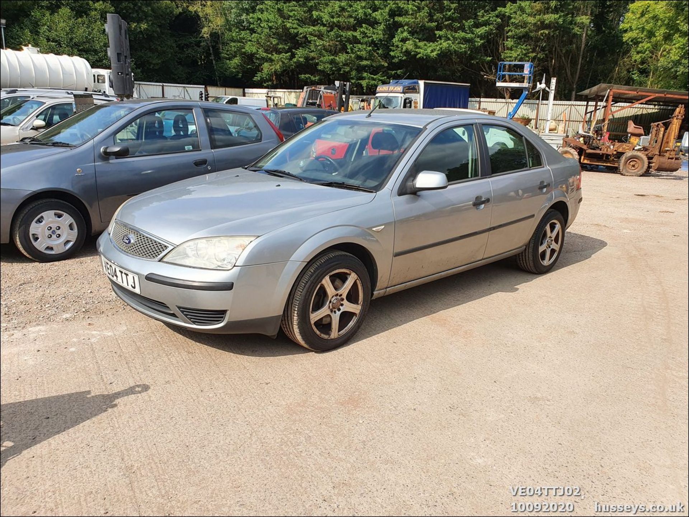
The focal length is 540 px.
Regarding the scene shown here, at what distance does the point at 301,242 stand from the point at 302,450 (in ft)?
4.37

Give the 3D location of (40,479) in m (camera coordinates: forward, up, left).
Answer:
(2.42, -0.99, 1.36)

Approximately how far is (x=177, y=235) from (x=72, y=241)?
2732 mm

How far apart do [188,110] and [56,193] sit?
73.0 inches

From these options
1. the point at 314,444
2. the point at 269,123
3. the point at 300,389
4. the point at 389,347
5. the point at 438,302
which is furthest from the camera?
the point at 269,123

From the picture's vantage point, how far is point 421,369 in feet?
11.9

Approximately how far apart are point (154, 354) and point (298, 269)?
3.74 ft

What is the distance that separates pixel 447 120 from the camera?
15.4ft

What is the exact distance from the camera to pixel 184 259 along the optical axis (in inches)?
134

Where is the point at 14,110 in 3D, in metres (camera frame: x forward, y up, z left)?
(10.30, 2.81, 6.26)

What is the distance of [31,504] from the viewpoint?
7.47ft

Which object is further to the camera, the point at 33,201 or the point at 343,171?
the point at 33,201

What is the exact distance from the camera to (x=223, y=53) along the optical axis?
148ft

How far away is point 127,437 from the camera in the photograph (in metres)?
2.76

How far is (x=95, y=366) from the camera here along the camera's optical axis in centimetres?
345

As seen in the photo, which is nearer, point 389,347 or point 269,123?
point 389,347

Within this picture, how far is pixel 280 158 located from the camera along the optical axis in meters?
4.90

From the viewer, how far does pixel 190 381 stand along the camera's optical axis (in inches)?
131

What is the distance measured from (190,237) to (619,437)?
8.95ft

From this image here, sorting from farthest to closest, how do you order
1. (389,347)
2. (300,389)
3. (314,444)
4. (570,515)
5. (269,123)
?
(269,123) > (389,347) > (300,389) > (314,444) > (570,515)

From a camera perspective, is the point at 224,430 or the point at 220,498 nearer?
the point at 220,498

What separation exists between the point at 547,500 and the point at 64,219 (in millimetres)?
5039

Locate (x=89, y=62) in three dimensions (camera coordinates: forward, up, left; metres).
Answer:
(30.97, 11.17, 14.54)
